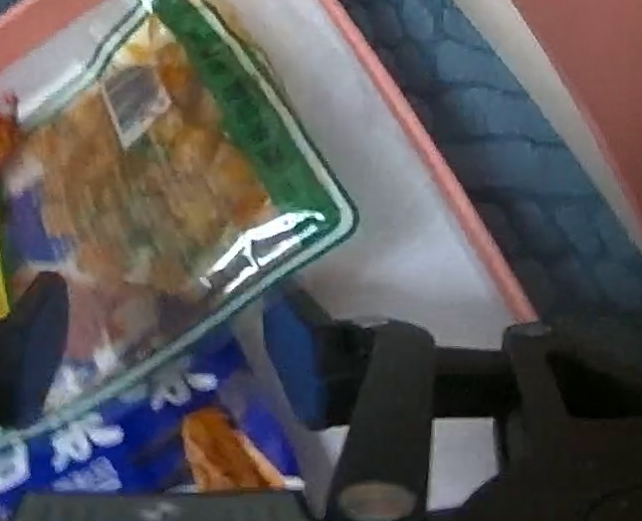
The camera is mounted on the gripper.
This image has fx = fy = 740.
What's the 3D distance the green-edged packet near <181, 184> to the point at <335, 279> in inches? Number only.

1.8

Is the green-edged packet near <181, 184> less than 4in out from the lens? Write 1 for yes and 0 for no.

0

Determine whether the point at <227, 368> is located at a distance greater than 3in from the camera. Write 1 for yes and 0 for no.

1

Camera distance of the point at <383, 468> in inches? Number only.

2.7

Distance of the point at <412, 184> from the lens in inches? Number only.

7.5

